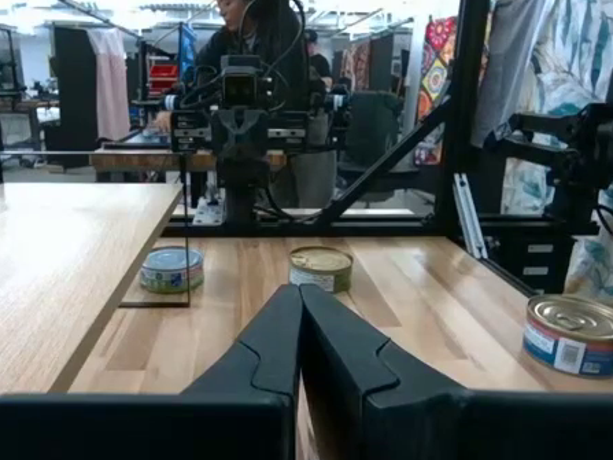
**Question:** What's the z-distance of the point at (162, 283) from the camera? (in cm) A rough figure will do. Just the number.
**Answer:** 53

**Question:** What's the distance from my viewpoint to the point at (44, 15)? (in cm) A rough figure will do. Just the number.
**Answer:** 405

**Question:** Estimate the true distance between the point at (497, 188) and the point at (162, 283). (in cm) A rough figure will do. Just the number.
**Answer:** 337

